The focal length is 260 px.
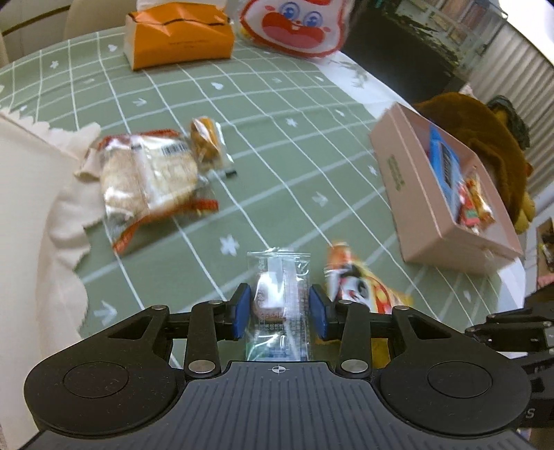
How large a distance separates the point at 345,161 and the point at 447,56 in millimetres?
1963

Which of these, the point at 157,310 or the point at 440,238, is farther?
the point at 440,238

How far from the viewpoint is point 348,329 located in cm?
8.1

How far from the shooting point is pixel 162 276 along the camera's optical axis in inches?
6.16

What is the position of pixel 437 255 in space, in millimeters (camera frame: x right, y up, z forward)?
(158, -26, 220)

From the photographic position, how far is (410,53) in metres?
1.467

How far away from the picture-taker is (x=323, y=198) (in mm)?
239

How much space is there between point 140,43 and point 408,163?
348 millimetres

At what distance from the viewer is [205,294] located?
0.161 metres

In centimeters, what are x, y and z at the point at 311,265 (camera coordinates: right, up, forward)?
(2.6, -2.8, 19.8)

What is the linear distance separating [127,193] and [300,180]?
0.152 m

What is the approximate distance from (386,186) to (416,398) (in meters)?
0.269

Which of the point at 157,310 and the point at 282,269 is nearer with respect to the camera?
the point at 157,310

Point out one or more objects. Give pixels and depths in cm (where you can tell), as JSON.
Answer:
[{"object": "white cloth", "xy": [31, 207]}, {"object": "cartoon-face bag", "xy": [294, 24], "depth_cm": 35.5}, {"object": "small wrapped cake", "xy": [207, 145], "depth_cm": 20.5}, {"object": "pink box", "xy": [443, 193]}, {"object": "clear-wrapped snack", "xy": [278, 297]}, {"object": "wrapped bread snack", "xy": [149, 172], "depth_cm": 16.7}]

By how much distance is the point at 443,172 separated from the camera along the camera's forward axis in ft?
0.743

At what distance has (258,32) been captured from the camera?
363mm

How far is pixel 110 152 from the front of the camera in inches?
6.56

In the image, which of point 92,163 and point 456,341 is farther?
point 92,163
